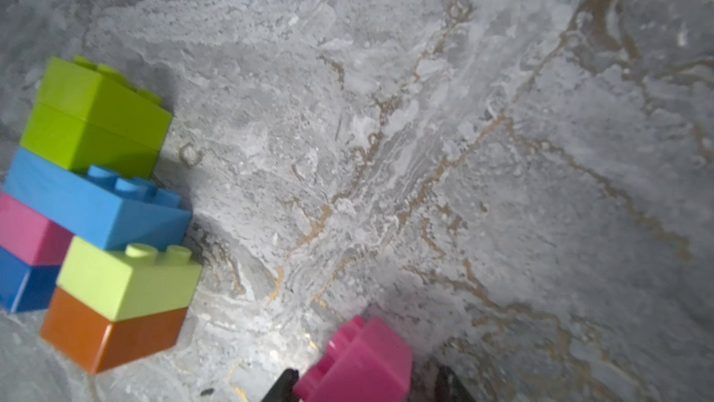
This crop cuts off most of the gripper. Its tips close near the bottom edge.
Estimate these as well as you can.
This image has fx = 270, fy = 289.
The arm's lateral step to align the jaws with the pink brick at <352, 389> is 0.5 cm left.
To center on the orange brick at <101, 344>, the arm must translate left.
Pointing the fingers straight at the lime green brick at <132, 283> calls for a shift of 8.7 cm left and 2.9 cm up.
